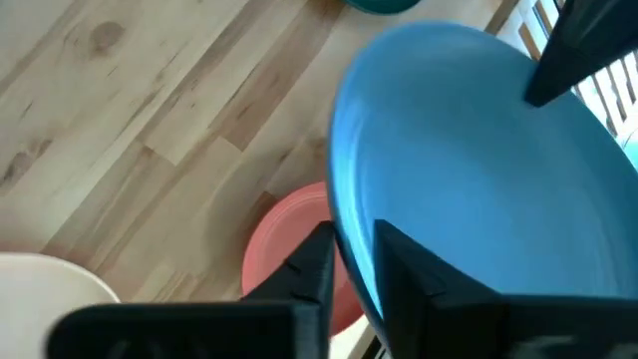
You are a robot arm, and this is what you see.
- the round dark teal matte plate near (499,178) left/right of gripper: right
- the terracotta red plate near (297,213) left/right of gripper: left
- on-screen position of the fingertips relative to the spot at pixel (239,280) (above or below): above
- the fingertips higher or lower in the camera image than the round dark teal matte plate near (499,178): lower
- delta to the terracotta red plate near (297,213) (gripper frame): left: 1.7 inches, down: 4.5 inches, forward: 9.6 inches
